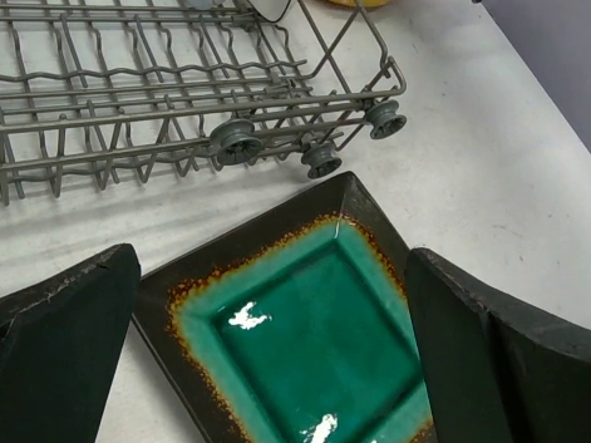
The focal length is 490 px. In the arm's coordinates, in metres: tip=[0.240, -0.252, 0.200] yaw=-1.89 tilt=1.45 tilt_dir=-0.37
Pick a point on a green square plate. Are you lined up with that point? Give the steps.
Green square plate: at (277, 330)
Going straight down, the gripper lands at: (148, 380)
Gap right in the image ≈ 0.079 m
Gap up in the image ≈ 0.038 m
Image right, in the arm's axes = (cos(yaw), sin(yaw)) = (cos(-1.89), sin(-1.89)) = (-0.314, -0.949)
Image up, in the arm's axes = (-sin(yaw), cos(yaw)) = (0.949, -0.314)
Move = gap right × image right + gap up × image up = 0.079 × (-0.314, -0.949) + 0.038 × (0.949, -0.314) = (0.011, -0.087) m
Target = tip + move = (0.240, -0.252) + (0.011, -0.087) = (0.251, -0.339) m
Length of the move = √(0.011² + (-0.087)²) = 0.088 m
Lined up (within 0.02 m)? 0.088 ≥ 0.02, so no
